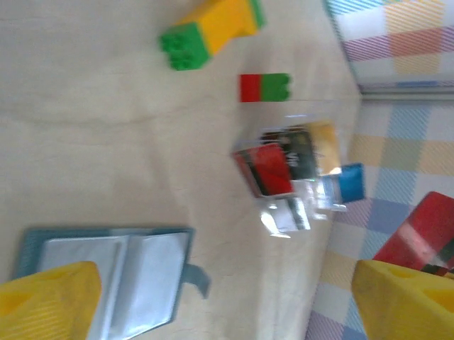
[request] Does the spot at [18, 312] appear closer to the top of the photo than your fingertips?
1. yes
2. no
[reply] 2
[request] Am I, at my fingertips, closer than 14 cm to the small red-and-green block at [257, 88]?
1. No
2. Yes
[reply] 1
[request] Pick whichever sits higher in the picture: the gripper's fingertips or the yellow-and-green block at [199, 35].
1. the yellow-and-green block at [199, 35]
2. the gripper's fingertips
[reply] 1
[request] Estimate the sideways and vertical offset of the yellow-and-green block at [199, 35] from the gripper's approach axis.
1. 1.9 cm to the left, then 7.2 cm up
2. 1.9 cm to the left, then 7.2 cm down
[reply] 1
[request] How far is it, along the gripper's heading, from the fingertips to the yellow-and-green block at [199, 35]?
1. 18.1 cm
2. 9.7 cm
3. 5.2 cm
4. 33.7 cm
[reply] 1
